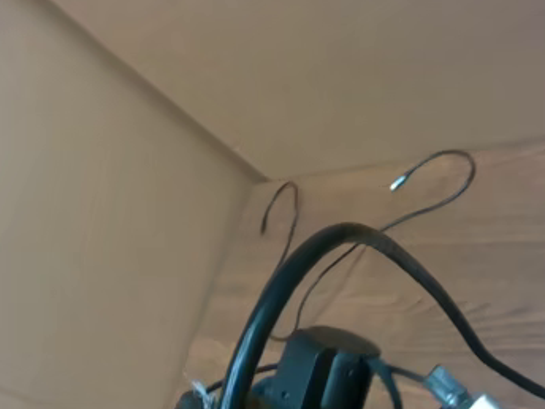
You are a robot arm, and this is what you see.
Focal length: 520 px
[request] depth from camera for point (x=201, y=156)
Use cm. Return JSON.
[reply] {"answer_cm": 115.7}
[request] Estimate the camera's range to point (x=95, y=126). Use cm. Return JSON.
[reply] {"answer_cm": 100.8}
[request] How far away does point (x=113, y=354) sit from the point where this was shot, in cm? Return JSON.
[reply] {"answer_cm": 98.3}
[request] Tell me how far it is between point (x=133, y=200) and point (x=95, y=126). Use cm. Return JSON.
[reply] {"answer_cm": 16.6}
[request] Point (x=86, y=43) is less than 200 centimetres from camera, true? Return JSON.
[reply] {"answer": true}
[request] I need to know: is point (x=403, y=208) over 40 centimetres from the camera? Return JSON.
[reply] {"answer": true}
